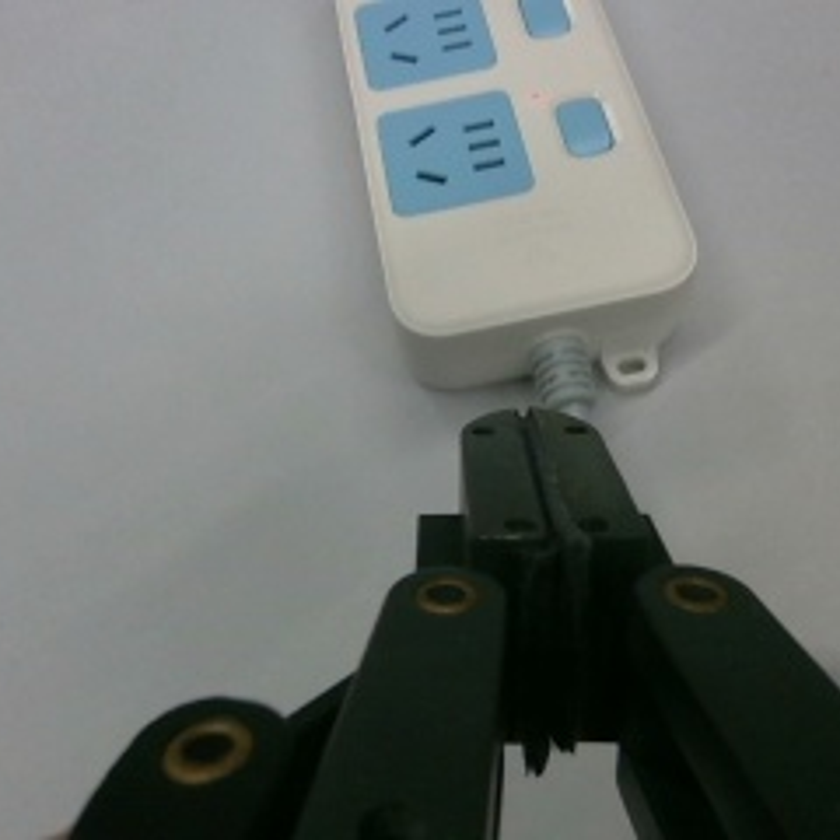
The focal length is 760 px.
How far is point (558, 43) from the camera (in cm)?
19.9
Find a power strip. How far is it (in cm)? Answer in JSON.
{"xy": [516, 211], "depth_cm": 17.7}
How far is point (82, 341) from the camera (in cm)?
20.8
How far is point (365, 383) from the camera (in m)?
0.20
